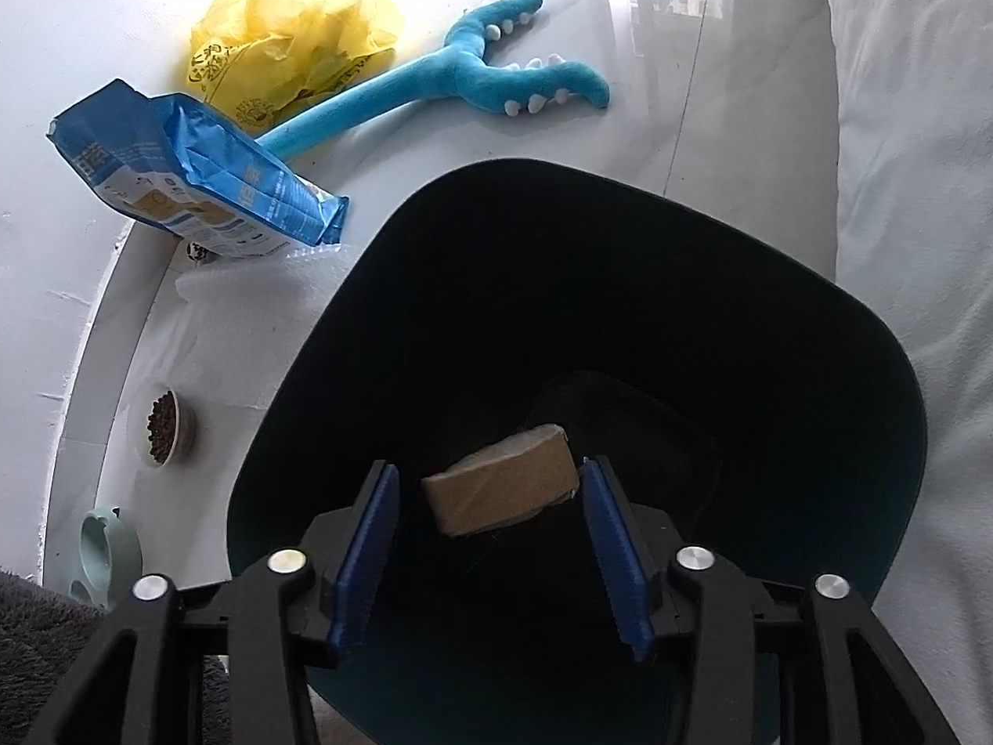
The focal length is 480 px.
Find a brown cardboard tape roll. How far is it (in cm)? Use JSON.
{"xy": [504, 481], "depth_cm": 11.3}
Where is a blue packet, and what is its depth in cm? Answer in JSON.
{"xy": [194, 167], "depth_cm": 34.1}
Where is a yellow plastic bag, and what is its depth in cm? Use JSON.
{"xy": [296, 34], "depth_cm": 52.5}
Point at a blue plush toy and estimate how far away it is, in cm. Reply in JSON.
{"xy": [460, 74], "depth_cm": 51.6}
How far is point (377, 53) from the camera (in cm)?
58.2
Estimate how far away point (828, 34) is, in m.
0.437
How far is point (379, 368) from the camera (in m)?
0.210
